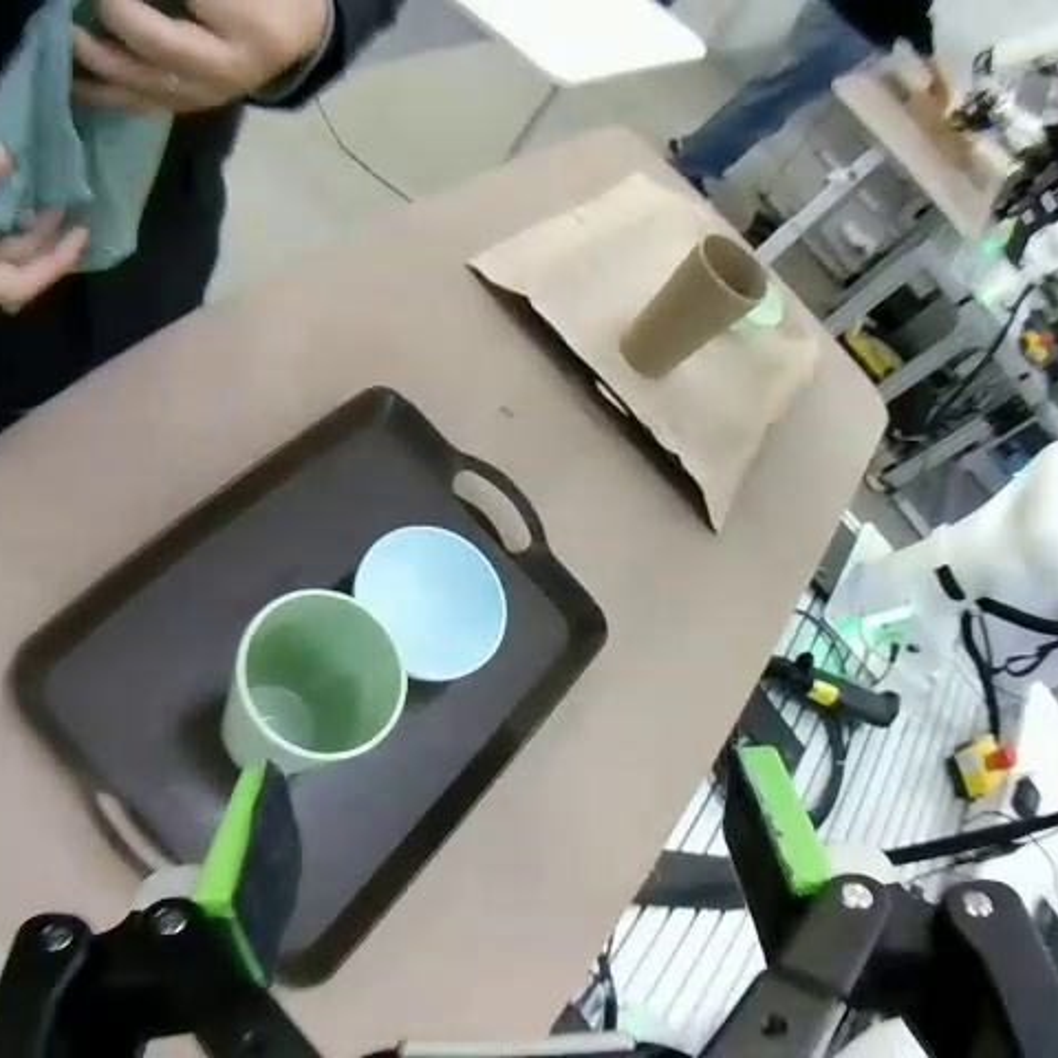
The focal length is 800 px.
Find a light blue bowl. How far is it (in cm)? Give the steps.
Position in the image: (424, 583)
Opposite edges: (391, 534), (480, 664)
Span in pixels = √((480 - 391)² + (664 - 534)²) = 158 px
Actual span ≈ 11.2 cm
Distance from the camera = focal length · actual span / span in pixels = 800 · 11.2 / 158 = 56.7 cm
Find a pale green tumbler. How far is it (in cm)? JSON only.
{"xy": [316, 695], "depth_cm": 50.3}
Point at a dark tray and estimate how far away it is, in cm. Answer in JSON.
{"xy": [122, 682], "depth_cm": 46.9}
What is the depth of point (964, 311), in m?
2.231
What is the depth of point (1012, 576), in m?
0.924
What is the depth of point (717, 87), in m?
3.503
